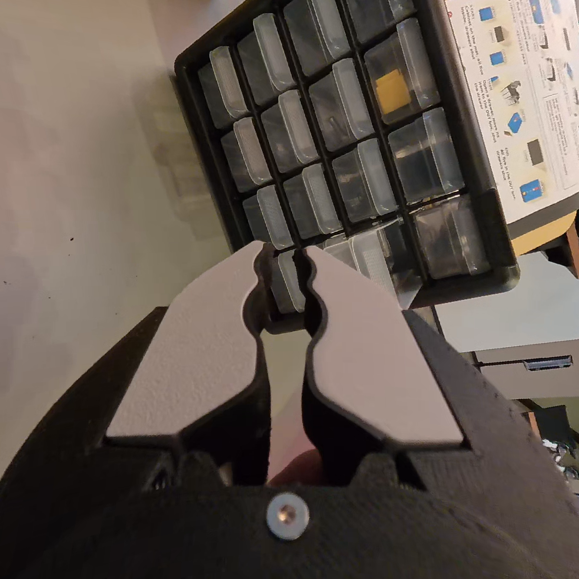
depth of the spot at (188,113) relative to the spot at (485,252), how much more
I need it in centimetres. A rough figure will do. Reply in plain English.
Around 7 cm, I think.
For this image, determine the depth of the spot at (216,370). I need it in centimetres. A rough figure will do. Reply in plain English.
It's about 8 cm away.
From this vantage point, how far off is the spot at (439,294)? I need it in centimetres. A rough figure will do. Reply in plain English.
Close to 25 cm.
